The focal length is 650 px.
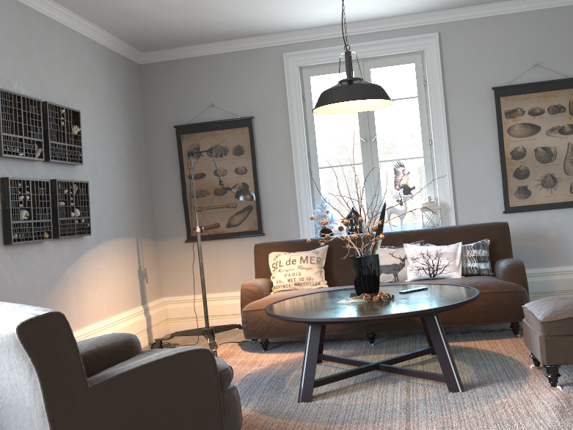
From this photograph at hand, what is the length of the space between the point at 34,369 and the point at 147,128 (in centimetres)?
442

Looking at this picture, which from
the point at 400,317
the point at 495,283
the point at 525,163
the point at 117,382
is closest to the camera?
the point at 117,382

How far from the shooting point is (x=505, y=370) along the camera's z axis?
12.5ft

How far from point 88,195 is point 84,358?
2231mm

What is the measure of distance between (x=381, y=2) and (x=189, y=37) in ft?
5.75

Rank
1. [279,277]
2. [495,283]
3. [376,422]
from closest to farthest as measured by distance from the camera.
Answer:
[376,422] → [495,283] → [279,277]

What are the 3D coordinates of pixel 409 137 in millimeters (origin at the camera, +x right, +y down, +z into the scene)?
(1143, -717, 6010)

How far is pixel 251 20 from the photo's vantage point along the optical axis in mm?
5625

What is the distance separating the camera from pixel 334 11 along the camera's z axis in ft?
18.3

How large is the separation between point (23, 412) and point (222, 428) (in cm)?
77

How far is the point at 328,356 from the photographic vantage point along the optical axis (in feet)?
14.1

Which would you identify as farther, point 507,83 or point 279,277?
point 507,83

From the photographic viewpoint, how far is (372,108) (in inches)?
164

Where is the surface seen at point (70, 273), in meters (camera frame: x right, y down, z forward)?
(-1.57, 0.42, 4.75)

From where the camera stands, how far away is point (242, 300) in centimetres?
507

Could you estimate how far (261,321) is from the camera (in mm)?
4881

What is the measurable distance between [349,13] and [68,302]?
3.32 metres

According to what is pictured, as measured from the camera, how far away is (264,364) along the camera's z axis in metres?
4.58

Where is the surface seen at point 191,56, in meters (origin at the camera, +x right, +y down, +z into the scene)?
(-0.92, -1.53, 6.31)

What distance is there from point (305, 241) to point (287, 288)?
476 millimetres

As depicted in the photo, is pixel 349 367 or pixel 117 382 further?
pixel 349 367

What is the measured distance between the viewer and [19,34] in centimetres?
441
